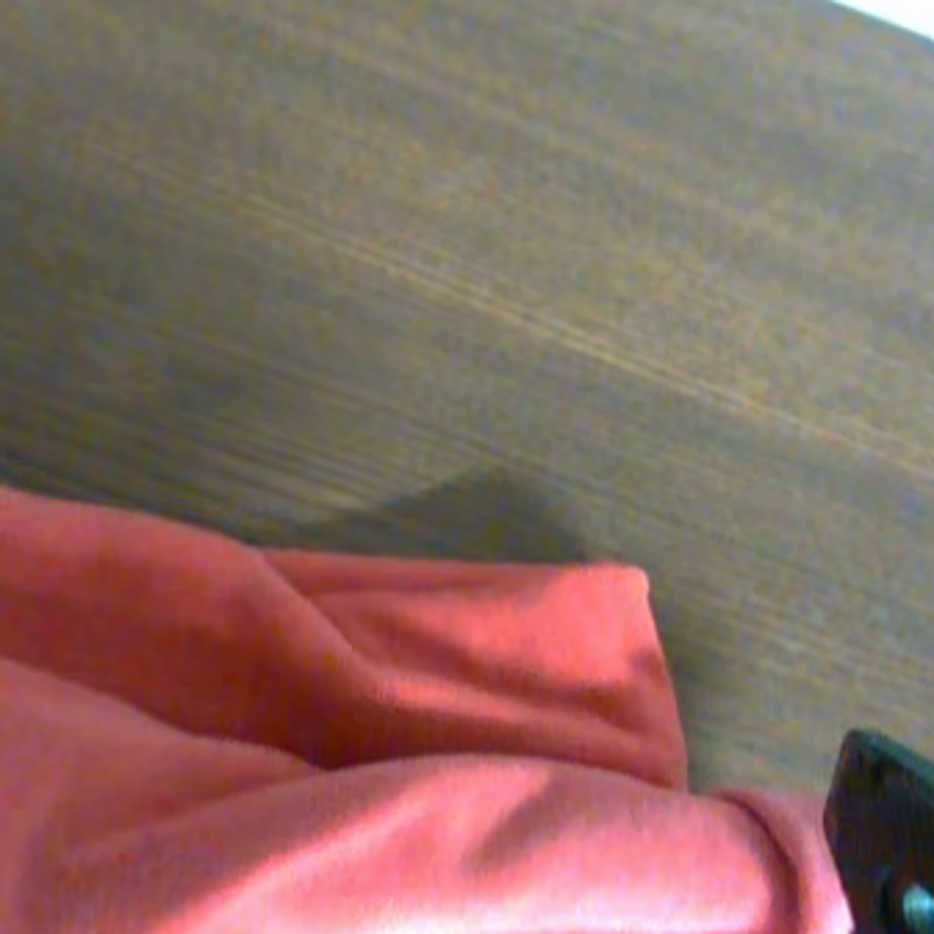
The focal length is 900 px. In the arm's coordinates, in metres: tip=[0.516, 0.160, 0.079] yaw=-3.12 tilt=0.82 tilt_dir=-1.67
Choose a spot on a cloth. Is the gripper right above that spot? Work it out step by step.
Cloth: pixel (70, 633)
Spot straight below the gripper: (349, 790)
Error right in the image ≈ -0.052 m
Error up in the image ≈ 0.028 m
Image right, in the arm's axes = (cos(yaw), sin(yaw)) = (cos(-3.12), sin(-3.12)) = (-1.000, -0.022)
Image up, in the arm's axes = (-sin(yaw), cos(yaw)) = (0.022, -1.000)
Move = error right * image right + error up * image up = -0.052 * (-1.000, -0.022) + 0.028 * (0.022, -1.000) = (0.053, -0.027) m
New position = tip + move = (0.516, 0.160) + (0.053, -0.027) = (0.569, 0.133) m
Distance to move = sqrt(0.053^2 + (-0.027)^2) = 0.059 m
Lined up (within 0.02 m)? 0.059 >= 0.02, so no
